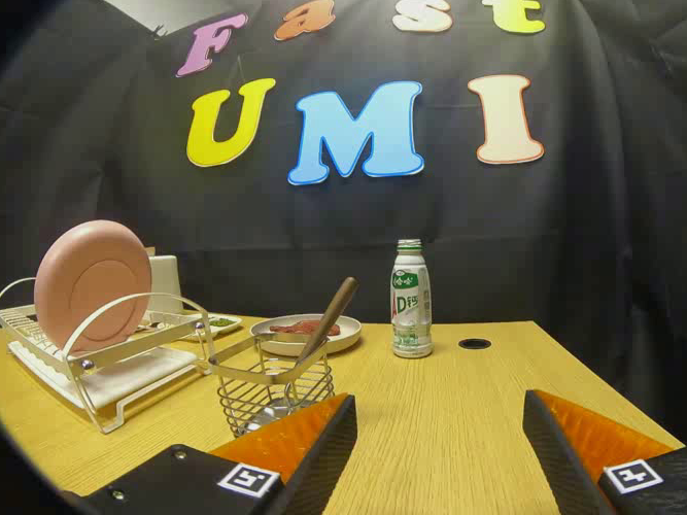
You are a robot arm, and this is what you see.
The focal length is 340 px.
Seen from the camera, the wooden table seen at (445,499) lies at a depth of 6.4 inches.
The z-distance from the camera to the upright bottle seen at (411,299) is 18.5 inches.
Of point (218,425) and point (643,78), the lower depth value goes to point (218,425).
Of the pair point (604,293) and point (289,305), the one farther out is point (289,305).
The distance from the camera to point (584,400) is 10.0 inches.
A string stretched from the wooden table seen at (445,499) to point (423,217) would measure 26.0 inches.
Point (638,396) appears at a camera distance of 19.2 inches.
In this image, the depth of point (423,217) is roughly 29.3 inches.
